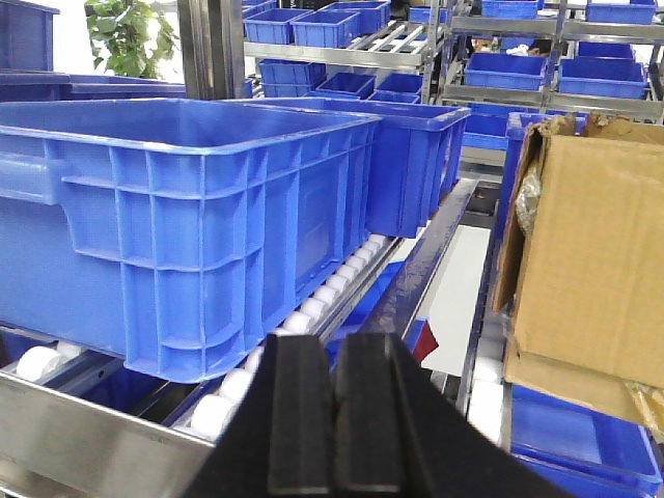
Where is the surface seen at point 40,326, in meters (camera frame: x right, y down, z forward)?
(-0.221, 0.072, 0.397)

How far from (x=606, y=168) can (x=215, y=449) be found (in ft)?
1.08

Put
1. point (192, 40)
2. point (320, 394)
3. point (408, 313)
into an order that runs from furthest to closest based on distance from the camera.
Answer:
point (192, 40) > point (408, 313) > point (320, 394)

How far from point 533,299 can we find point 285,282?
0.670ft

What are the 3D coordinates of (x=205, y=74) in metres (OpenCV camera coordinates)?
(-0.249, -0.313, 1.030)

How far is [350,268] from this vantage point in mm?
612

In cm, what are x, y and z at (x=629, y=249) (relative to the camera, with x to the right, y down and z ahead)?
(19.2, 1.2, 33.6)

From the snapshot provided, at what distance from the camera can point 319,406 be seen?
88 millimetres

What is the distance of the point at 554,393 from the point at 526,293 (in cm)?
8.4

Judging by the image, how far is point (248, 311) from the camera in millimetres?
394

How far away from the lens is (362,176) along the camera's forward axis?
2.088 feet

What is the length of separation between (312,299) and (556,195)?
25.7 centimetres

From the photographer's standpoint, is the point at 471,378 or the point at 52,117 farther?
the point at 52,117

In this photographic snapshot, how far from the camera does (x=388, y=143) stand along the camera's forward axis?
2.286 ft

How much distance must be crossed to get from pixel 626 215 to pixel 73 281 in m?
0.38

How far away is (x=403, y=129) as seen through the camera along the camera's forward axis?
68.7 centimetres

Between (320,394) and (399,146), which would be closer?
(320,394)

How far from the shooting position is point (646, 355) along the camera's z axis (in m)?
0.34

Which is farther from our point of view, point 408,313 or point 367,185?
point 367,185

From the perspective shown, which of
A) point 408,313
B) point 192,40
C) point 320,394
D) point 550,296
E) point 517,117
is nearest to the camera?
point 320,394

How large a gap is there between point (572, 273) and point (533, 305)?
1.37 inches

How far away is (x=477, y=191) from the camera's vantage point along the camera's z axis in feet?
3.61

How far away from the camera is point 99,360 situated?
1.377ft
